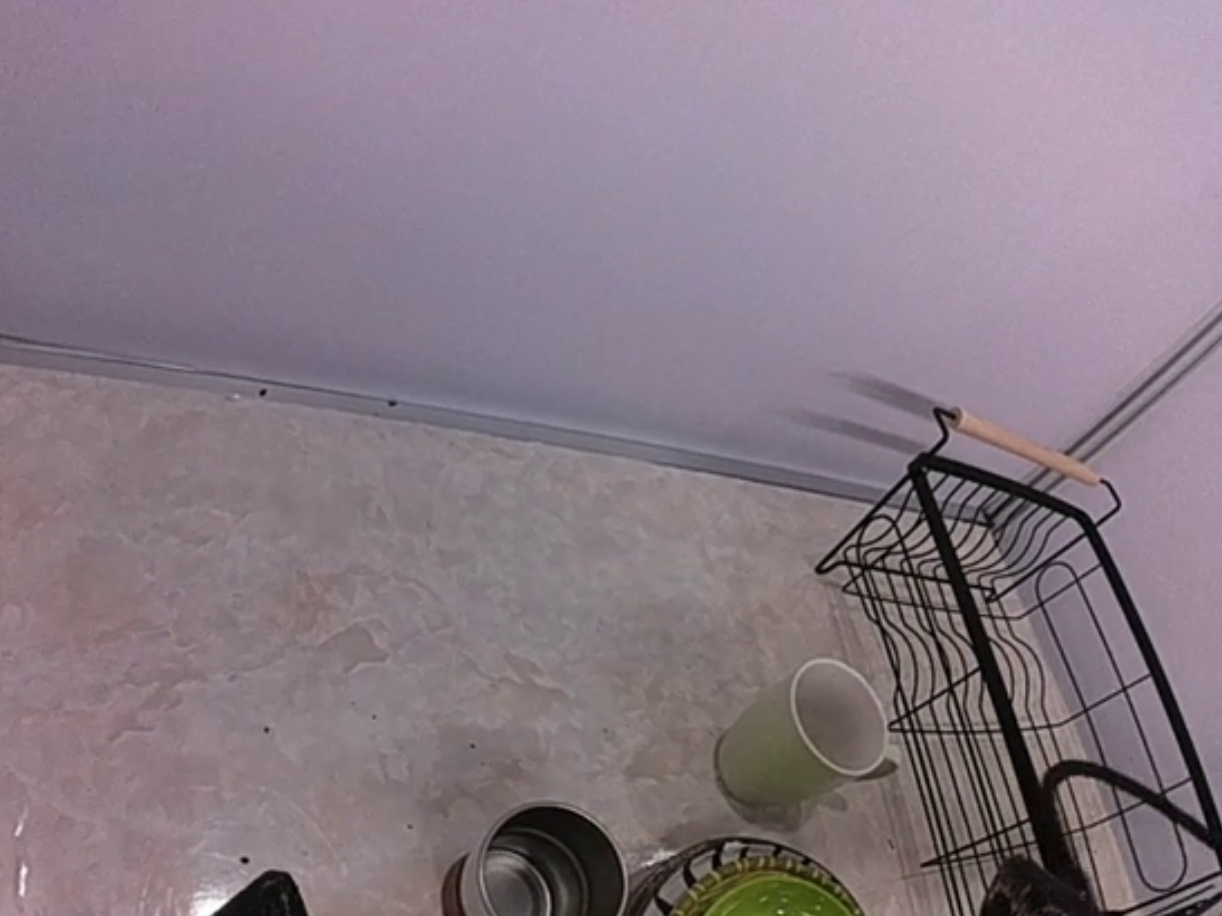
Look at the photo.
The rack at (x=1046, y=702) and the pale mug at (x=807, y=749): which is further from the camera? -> The rack, by depth.
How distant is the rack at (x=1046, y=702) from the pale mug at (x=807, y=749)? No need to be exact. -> Close to 50 centimeters.
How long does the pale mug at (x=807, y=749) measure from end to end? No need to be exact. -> Probably 12 centimeters.
